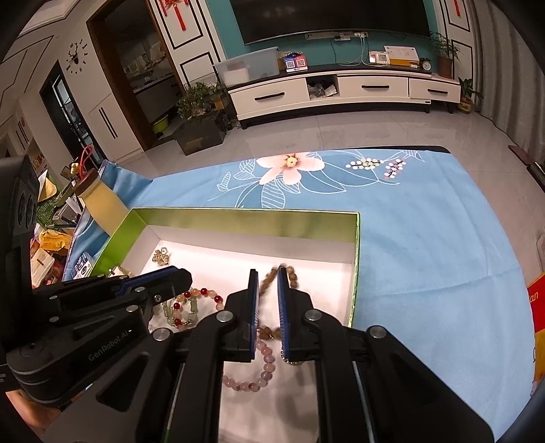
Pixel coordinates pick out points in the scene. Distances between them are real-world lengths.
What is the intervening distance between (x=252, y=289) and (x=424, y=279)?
172 millimetres

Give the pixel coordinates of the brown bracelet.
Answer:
[292,276]

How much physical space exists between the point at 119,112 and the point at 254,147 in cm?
194.8

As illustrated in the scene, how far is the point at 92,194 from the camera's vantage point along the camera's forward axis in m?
0.28

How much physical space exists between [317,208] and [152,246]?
0.792 ft

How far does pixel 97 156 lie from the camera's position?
2682 millimetres

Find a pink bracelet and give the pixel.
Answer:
(259, 371)

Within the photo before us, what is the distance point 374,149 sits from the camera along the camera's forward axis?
0.31m

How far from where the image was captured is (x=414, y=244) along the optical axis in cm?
18.6

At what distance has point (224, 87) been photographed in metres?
1.49

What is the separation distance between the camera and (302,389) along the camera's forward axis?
0.13m

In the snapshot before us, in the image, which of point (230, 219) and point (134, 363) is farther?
point (230, 219)

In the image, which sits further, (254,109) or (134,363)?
(254,109)

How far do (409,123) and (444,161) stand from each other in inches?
54.39

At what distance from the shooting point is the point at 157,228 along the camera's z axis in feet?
0.86

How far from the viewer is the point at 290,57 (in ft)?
4.03

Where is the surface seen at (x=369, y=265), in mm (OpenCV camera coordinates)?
(99, 44, 189)

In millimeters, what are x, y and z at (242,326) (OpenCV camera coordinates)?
(-11, 42, 75)

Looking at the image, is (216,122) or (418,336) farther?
(216,122)
